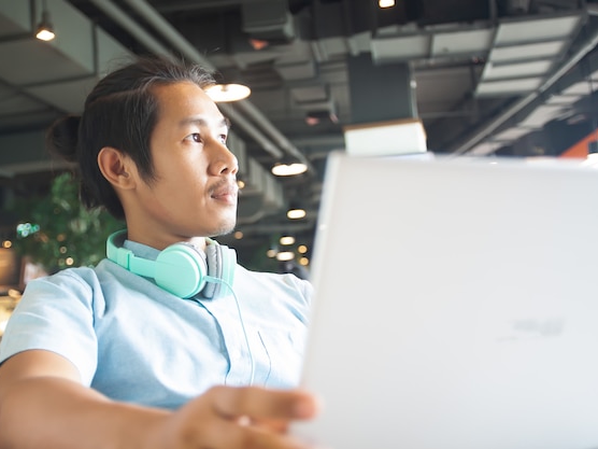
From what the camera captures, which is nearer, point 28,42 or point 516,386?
point 516,386

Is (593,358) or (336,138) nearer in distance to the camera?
(593,358)

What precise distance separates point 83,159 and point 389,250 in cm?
112

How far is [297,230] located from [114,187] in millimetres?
19398

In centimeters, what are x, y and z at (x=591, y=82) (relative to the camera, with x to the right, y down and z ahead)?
(322, -157, 751)

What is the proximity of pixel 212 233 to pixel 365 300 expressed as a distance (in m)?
0.81

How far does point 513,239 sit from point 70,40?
5561 millimetres

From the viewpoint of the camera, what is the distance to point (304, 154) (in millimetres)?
12727

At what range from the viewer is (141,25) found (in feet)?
22.1

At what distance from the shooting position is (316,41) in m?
6.59

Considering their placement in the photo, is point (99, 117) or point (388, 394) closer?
point (388, 394)

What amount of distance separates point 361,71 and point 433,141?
480cm

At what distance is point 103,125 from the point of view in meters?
1.51

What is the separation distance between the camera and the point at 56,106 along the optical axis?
7261 mm

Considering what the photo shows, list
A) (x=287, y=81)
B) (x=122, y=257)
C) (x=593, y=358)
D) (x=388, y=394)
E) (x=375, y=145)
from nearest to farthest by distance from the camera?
(x=388, y=394) → (x=593, y=358) → (x=122, y=257) → (x=375, y=145) → (x=287, y=81)

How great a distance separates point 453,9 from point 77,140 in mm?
4893

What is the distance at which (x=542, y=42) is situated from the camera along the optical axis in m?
6.19

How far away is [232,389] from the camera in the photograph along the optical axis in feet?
1.75

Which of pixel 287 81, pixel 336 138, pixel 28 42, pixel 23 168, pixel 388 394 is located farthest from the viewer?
pixel 336 138

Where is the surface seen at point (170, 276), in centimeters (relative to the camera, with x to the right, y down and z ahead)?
(-24, 10, 130)

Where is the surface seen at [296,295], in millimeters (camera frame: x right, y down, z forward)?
(-6, 165, 1594)

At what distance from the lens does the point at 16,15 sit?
4972 mm

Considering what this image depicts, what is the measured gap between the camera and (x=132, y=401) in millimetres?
1170
